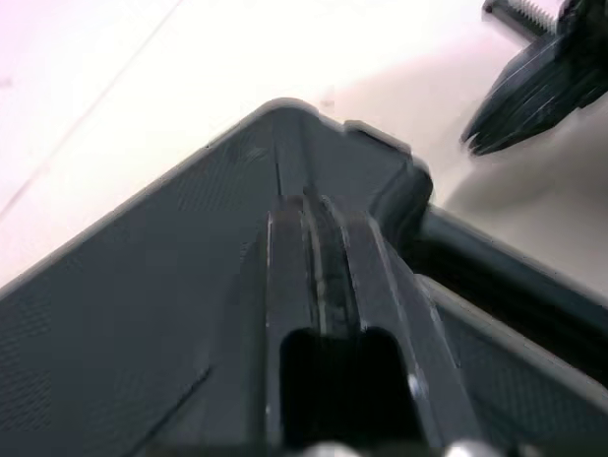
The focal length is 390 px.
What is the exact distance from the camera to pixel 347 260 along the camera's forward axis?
0.064 metres

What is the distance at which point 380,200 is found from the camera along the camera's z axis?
102 mm

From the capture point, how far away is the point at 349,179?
109 millimetres

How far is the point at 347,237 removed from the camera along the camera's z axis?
0.068m

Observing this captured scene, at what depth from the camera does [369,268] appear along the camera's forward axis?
6.3cm

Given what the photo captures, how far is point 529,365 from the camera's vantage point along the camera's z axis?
77 mm

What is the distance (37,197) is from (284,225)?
0.218 m

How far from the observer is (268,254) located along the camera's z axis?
0.218ft

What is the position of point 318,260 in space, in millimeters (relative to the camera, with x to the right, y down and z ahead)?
(2, 5, 64)

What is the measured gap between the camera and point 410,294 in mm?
61

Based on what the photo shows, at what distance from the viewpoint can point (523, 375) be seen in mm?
76

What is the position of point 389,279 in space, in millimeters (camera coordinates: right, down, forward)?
(13, 8, 62)

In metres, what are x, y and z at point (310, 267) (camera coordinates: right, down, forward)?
(0.001, 0.006, 0.062)

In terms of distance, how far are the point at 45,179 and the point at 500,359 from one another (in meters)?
0.262

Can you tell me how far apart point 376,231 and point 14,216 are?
0.230 m
